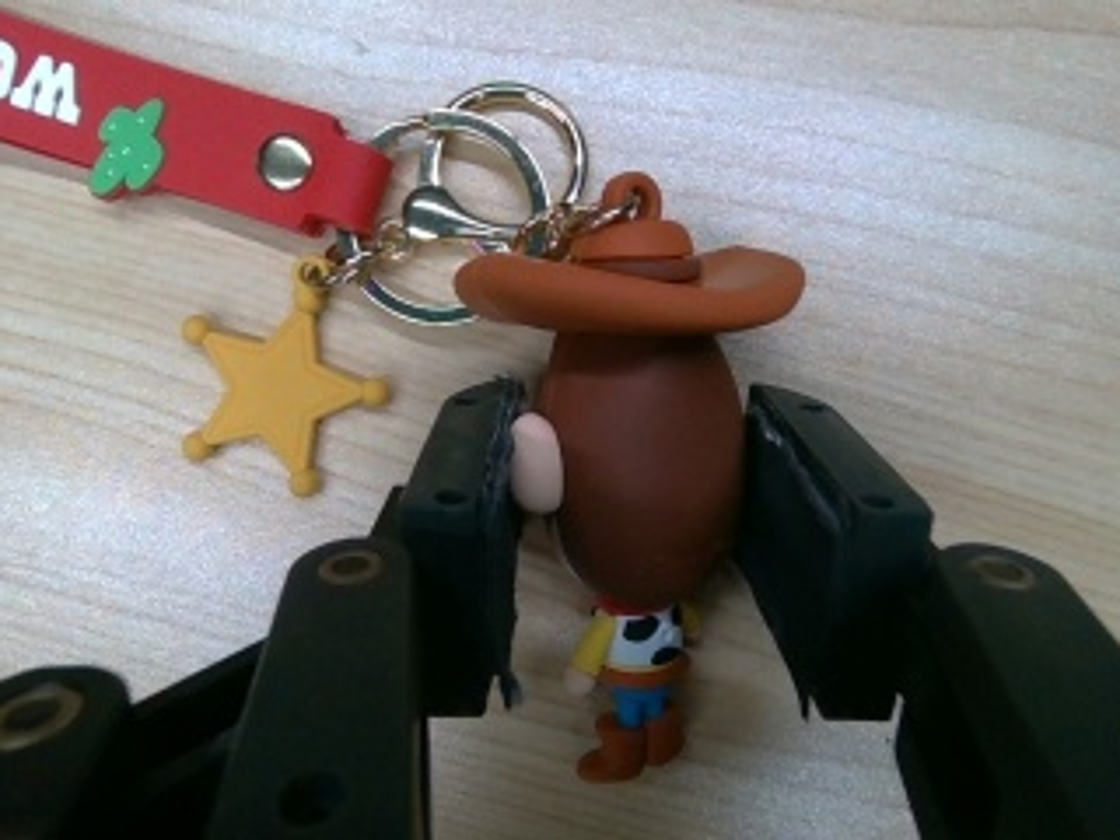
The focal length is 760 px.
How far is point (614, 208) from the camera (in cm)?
10.6
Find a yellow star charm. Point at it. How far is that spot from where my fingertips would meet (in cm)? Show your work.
Where the fingertips would meet: at (629, 464), depth ≈ 11.2 cm
Yellow star charm: at (285, 390), depth ≈ 11.0 cm
Forward = object depth - fingertip depth = 11.0 - 11.2 = -0.2 cm
Right of the fingertips ≈ -5.0 cm
Down from the fingertips ≈ -1.1 cm
Straight-line distance = √(forward² + right² + down²) = √((-0.2)² + (-5.0)² + (-1.1)²) = 5.1 cm
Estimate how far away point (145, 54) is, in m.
0.112
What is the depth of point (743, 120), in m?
0.112
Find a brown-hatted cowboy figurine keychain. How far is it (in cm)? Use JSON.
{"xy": [628, 439], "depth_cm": 8.0}
